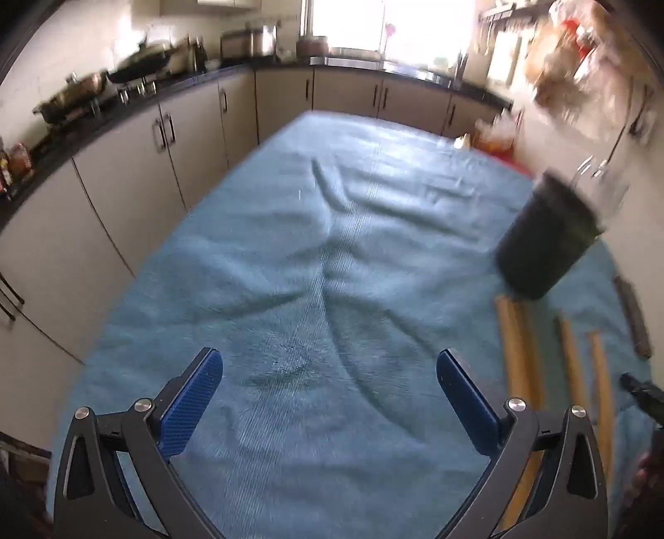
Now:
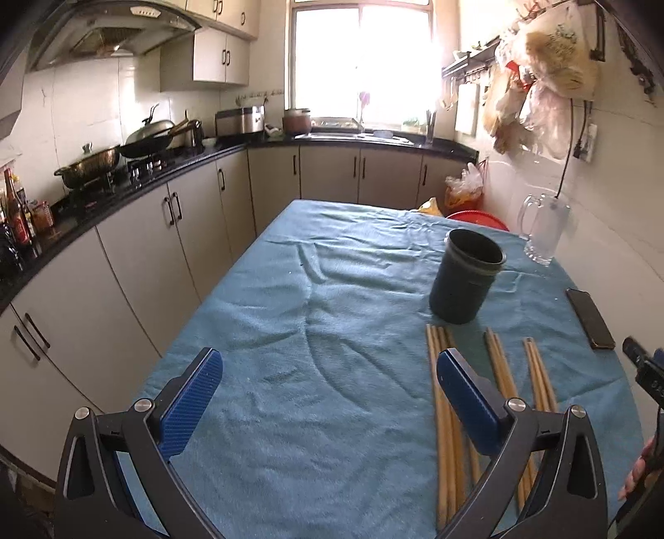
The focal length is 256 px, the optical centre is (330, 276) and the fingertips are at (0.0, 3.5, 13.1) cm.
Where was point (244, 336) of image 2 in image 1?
[218, 298]
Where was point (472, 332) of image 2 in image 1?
[543, 314]
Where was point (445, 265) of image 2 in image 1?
[525, 214]
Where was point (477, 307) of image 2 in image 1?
[557, 279]
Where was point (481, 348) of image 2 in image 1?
[553, 337]
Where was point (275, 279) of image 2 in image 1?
[276, 203]
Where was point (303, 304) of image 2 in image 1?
[320, 244]
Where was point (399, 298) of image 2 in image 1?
[459, 249]
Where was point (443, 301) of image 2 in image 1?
[516, 262]
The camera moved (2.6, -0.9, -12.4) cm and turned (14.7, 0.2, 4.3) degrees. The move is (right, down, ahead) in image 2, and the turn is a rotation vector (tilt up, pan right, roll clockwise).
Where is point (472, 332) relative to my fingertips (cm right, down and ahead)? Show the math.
Same point in image 1: (543, 314)
Lens distortion: too large to triangulate
Depth by eye ≈ 29.2 cm
Right of the camera ≈ 18.6 cm
Down from the camera ≈ 7.4 cm
From the fingertips = (right, down, depth) − fingertips = (18.6, 7.4, 29.2) − (0.0, 3.5, 13.1) = (18.6, 3.9, 16.1) cm
Between the fingers? no
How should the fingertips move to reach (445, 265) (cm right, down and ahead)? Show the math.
Same point in image 1: (525, 214)
Lens distortion: too large to triangulate
Depth by eye ≈ 28.7 cm
Right of the camera ≈ 14.0 cm
Down from the camera ≈ -1.3 cm
From the fingertips = (right, down, depth) − fingertips = (14.0, -1.3, 28.7) − (0.0, 3.5, 13.1) = (14.0, -4.8, 15.6) cm
Between the fingers? no
